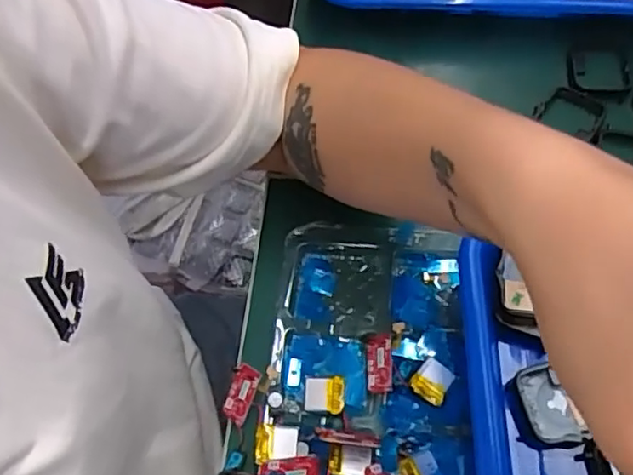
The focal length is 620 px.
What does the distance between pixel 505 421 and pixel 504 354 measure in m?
0.032

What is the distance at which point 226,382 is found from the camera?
1.663ft

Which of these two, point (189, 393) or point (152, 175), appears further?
point (189, 393)

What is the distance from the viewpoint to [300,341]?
331mm

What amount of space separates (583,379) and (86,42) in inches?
8.27

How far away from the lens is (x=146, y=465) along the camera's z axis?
1.112ft

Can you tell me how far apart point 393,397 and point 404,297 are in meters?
0.056

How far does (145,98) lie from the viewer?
0.847 ft

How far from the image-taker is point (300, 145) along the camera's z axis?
295mm

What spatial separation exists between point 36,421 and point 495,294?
0.705 ft

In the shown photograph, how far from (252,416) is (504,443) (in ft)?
0.403

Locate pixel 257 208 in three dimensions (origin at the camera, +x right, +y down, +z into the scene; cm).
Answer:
(-9.3, -4.6, 97.3)

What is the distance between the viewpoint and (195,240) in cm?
94.7

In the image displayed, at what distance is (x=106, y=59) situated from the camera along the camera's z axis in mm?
246

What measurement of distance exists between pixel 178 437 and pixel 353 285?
14.3cm

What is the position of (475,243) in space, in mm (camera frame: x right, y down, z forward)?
(79, 3, 305)

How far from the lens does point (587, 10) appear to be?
1.317 feet

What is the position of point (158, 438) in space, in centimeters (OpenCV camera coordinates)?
(-9.0, 11.4, 35.0)

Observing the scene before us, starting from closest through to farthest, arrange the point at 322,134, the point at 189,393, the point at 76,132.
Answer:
1. the point at 76,132
2. the point at 322,134
3. the point at 189,393

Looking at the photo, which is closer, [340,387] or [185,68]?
[185,68]

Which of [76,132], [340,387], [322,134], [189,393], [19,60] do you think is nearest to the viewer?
[19,60]

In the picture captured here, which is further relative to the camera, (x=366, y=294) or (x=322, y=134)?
(x=366, y=294)

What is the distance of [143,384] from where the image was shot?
318 mm
